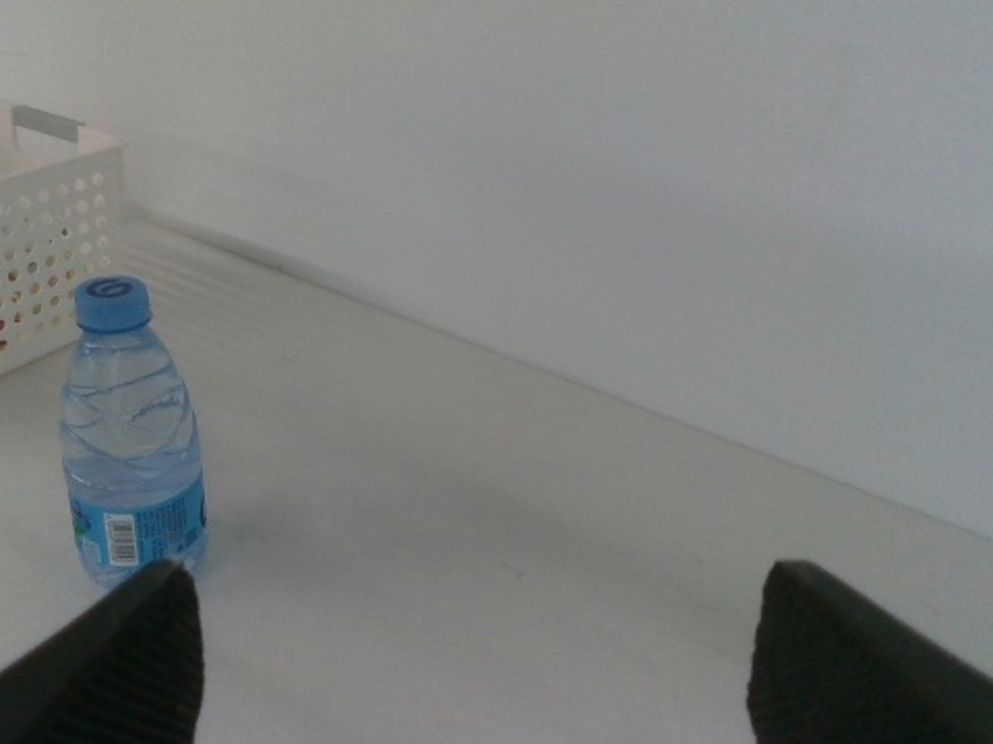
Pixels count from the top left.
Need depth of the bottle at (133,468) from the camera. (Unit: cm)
44.0 centimeters
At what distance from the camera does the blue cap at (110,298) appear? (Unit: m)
0.411 meters
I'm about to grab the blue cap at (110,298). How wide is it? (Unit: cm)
3.0 centimeters
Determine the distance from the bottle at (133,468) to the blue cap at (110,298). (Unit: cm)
8.3 centimeters
